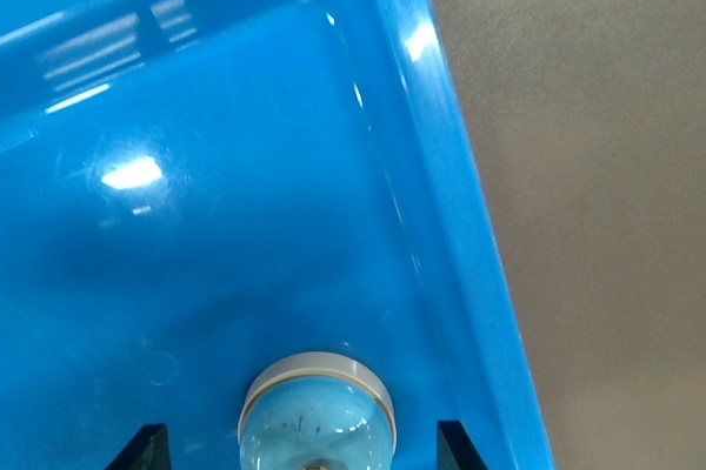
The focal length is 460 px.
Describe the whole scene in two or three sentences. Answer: A glossy blue tray fills most of the view, with bright light reflections on its surface and a plain greyish-brown surface to its right. Near the bottom is a light blue dome with a pale rim, likely a call bell, cut off by the edge of the photo. Two dark gripper fingertips can be seen at the bottom, one on either side of it.
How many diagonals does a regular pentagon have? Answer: A regular pentagon has five diagonals.
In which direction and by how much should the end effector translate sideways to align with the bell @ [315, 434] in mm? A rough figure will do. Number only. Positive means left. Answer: -5
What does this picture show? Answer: It shows a shiny blue tray holding a round, light blue domed object with a pale rim, which looks like a call bell, with two dark gripper fingertips at the bottom edge.
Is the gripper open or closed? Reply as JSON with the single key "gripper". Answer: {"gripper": "open"}
